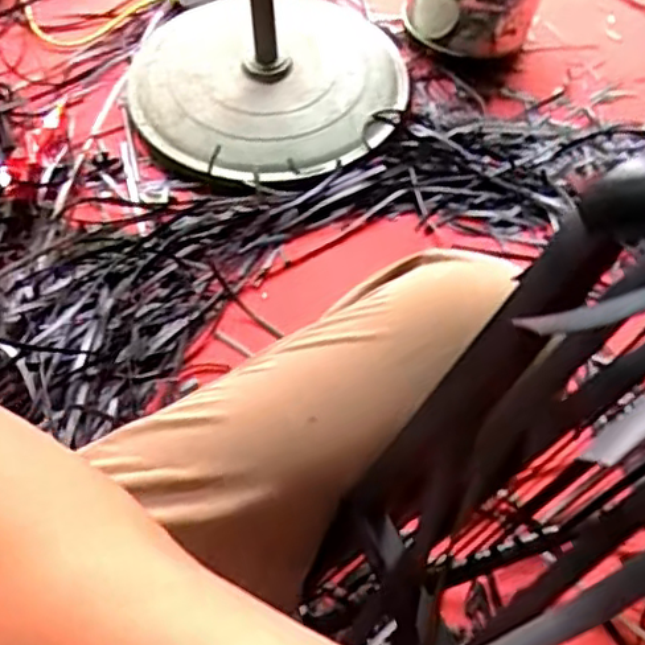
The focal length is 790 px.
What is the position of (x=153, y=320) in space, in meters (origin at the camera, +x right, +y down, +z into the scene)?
(-0.219, -0.003, 1.022)

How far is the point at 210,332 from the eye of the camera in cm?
103.2

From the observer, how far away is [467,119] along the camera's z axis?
1263 millimetres

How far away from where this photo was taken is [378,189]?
114.9 cm

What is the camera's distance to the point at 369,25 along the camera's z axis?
1.408m

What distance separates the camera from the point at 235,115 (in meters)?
1.201

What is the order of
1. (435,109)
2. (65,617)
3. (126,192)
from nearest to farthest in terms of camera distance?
(65,617) → (126,192) → (435,109)

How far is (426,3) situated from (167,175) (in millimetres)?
537

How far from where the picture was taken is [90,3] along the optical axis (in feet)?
4.687

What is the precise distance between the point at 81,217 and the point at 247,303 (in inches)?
10.96

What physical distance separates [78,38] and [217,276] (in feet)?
2.056

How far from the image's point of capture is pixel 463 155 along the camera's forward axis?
3.984 feet

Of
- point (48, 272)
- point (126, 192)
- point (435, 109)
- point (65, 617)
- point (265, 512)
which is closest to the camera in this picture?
point (65, 617)

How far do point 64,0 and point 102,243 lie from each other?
61.5 centimetres

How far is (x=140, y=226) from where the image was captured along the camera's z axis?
1102mm

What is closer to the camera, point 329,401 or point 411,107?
point 329,401

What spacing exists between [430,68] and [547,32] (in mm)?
242

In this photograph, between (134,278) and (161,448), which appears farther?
(134,278)

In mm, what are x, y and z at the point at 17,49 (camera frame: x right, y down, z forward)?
(-560, -502, 1409)

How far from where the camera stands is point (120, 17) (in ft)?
4.653

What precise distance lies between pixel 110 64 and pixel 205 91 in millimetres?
246

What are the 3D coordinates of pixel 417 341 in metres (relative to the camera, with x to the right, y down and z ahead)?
(0.050, 0.010, 0.431)

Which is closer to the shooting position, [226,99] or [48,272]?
[48,272]
